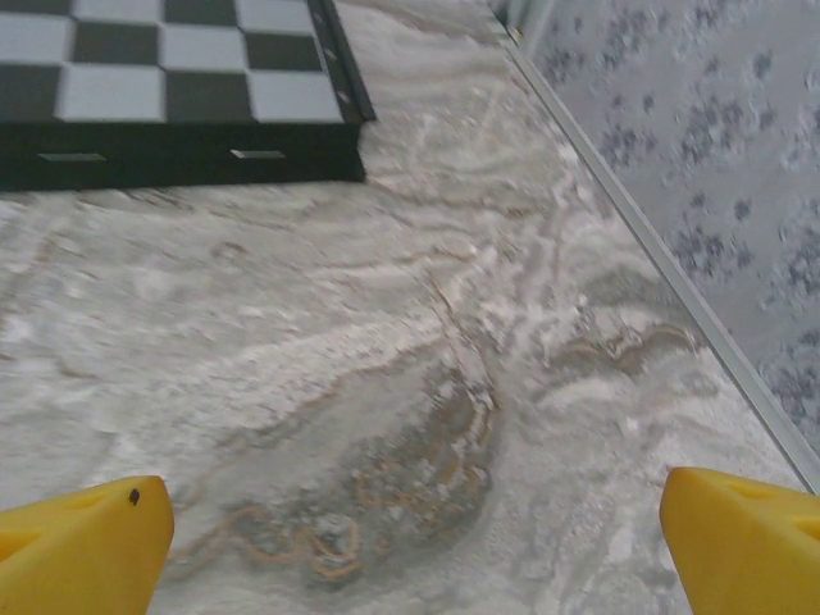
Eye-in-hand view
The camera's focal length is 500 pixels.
Move the jaws to point at the black-and-white checkerboard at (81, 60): how far each way?
left: 6.1 in; up: 3.1 in
Question for the scene: gripper goes 3.3 in ahead in its facing direction — is the black-and-white checkerboard still beyond it? Return a boolean.
true
